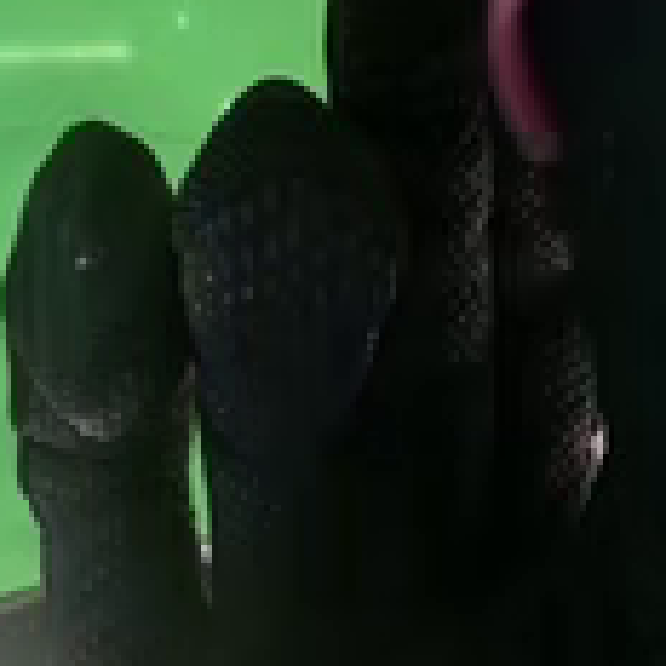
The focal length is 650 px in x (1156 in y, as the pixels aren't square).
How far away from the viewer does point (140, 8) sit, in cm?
107.4
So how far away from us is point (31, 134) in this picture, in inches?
42.7
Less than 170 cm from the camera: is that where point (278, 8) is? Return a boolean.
True
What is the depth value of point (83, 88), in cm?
108.8
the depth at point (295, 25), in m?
1.186
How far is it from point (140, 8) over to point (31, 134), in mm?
216
